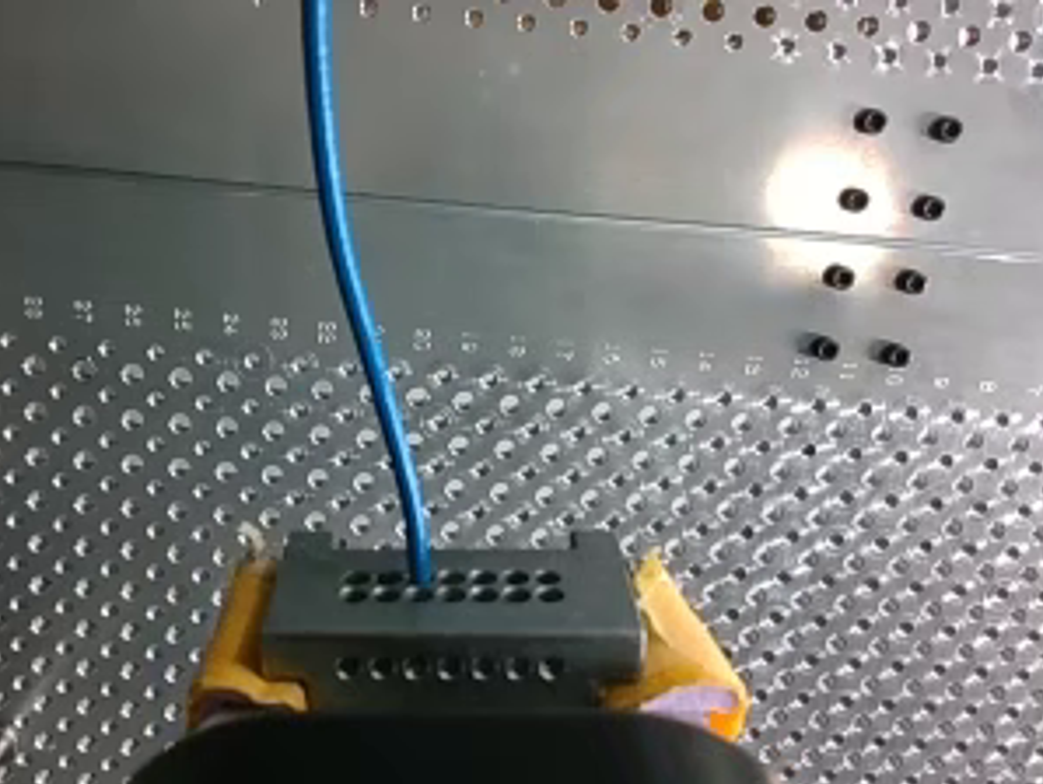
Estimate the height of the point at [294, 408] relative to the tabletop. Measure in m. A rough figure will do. 0.00m
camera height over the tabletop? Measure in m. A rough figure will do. 0.43m
